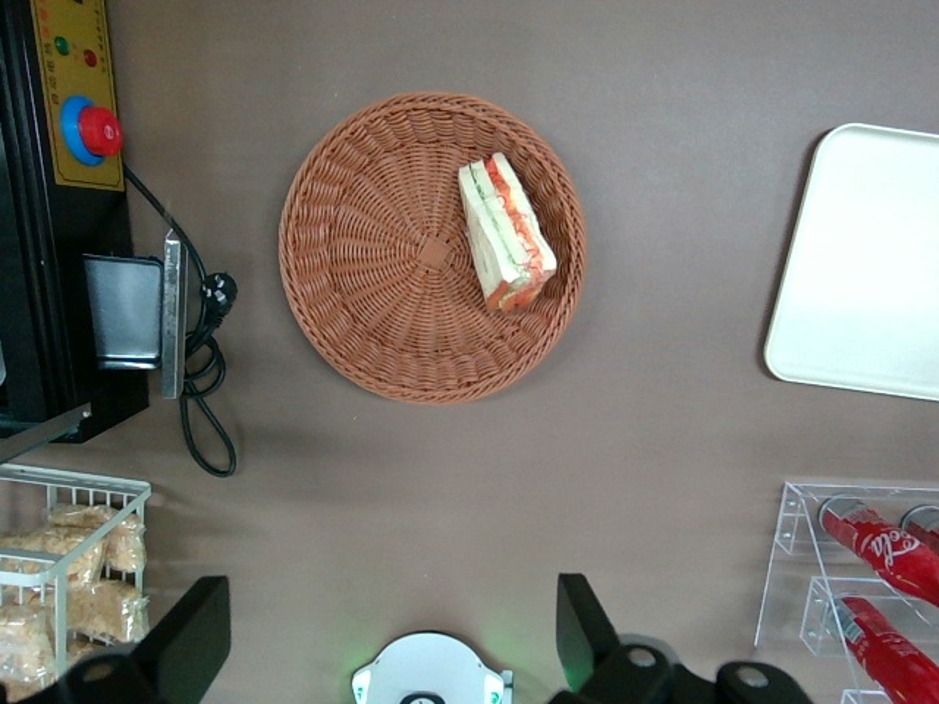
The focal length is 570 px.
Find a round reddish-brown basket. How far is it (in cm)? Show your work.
Position in the image: (373, 255)
Opposite edges: (432, 94), (432, 404)
Apparent size = 404 − 94 = 310 px
Actual size ≈ 28.9 cm
Depth = focal length × actual size ÷ apparent size = 570 × 28.9 ÷ 310 = 53.1 cm
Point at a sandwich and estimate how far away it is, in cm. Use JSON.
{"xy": [506, 232], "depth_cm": 49.1}
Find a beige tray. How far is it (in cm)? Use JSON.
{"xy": [866, 264], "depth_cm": 59.0}
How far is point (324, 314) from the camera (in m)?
0.569
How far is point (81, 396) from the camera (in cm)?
50.9
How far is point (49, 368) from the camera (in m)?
0.483
